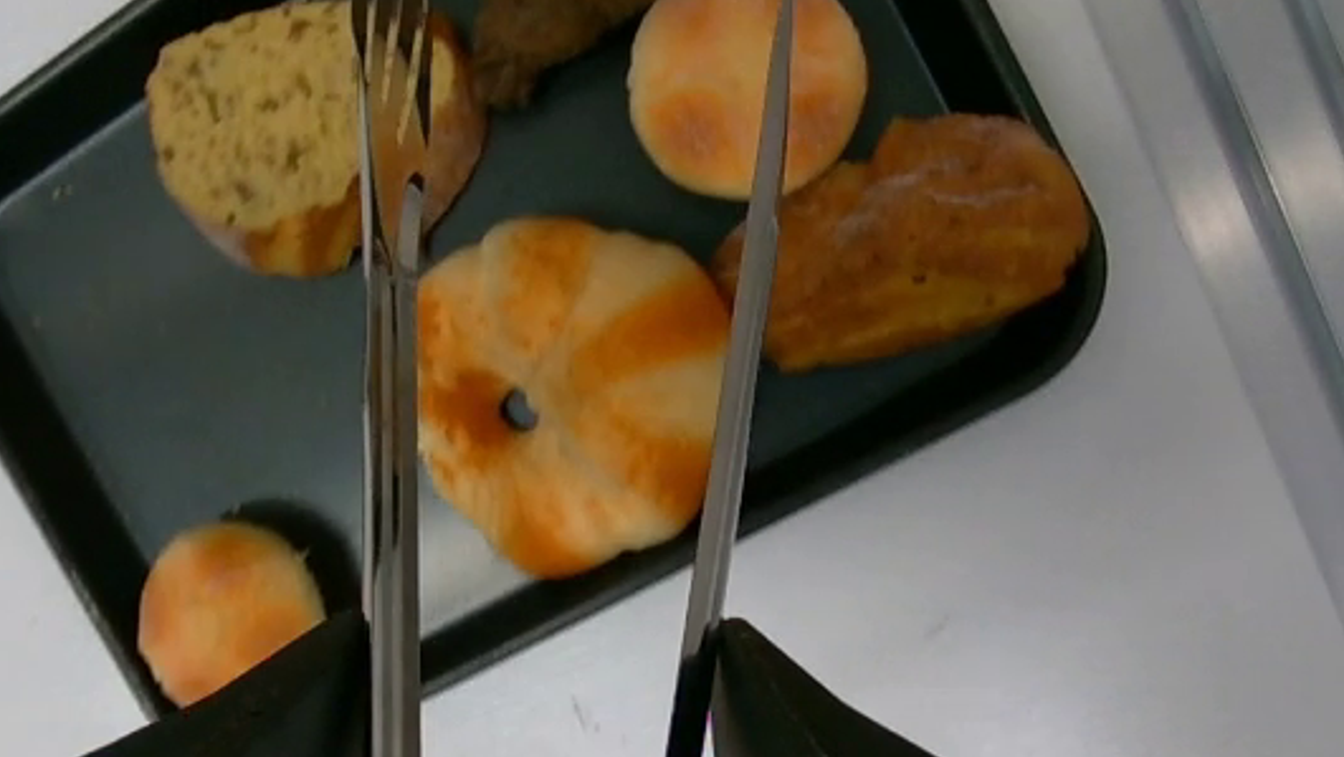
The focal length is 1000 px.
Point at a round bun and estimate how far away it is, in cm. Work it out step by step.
Location: (591, 322)
Edges: (574, 221), (574, 573)
Apparent size = 573 − 221 = 352 px
True size ≈ 10.7 cm
Depth = focal length × true size / apparent size = 1000 × 10.7 / 352 = 30.4 cm
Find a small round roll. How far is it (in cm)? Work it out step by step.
Location: (231, 593)
Edges: (140, 651), (292, 550)
Apparent size = √((292 − 140)² + (651 − 550)²) = 182 px
True size ≈ 6.3 cm
Depth = focal length × true size / apparent size = 1000 × 6.3 / 182 = 34.6 cm
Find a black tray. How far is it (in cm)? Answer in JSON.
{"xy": [158, 391], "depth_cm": 35.6}
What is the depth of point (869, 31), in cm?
30.2
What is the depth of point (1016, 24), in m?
0.297
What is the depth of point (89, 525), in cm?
35.6
